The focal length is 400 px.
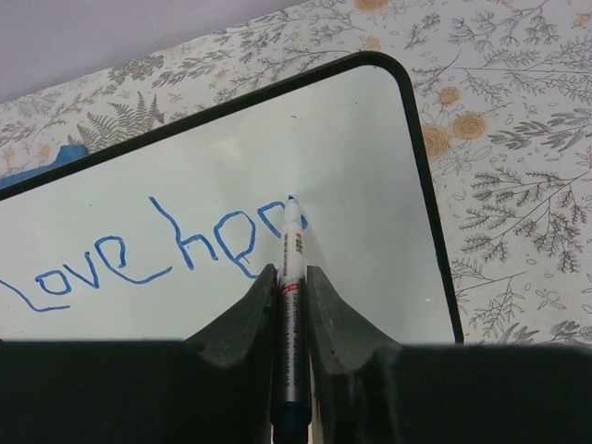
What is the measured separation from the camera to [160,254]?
0.228 m

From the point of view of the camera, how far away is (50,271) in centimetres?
23.5

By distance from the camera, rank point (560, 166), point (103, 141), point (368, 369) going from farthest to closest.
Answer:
point (103, 141) → point (560, 166) → point (368, 369)

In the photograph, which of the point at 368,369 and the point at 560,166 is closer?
the point at 368,369

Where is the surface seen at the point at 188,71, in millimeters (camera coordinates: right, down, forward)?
(-132, -184, 490)

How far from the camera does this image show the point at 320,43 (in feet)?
1.486

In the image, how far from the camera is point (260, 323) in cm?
9.1

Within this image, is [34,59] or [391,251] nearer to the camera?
[391,251]

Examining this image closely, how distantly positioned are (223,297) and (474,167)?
0.818ft

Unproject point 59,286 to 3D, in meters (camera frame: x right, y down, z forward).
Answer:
(-0.144, 0.039, 0.241)

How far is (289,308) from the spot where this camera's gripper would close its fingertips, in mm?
28

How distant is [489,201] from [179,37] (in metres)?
0.419

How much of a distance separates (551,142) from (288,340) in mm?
340

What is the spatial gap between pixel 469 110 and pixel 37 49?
1.700 ft

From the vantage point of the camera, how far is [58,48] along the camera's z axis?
50.5 centimetres

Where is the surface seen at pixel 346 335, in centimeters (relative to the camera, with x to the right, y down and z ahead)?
(1.1, 2.4, 8.4)

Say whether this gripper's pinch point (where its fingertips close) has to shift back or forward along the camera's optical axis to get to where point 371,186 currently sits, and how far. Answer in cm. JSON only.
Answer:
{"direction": "forward", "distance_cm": 5.7}

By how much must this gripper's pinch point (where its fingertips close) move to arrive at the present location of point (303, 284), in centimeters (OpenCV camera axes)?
(0.3, 0.1, -1.1)

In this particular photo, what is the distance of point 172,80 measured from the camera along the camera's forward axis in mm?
491

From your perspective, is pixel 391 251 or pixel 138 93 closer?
pixel 391 251

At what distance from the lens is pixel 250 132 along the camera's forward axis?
19.3 cm

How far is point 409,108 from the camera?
0.611ft

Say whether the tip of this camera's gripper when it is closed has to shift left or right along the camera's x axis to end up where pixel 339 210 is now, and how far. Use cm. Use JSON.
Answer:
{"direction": "right", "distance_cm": 2.3}

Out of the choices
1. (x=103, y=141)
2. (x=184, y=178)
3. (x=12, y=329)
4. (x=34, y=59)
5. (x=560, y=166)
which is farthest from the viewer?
(x=34, y=59)

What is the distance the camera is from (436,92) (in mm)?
391

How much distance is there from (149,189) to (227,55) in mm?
330

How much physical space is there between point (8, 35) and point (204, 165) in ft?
1.488
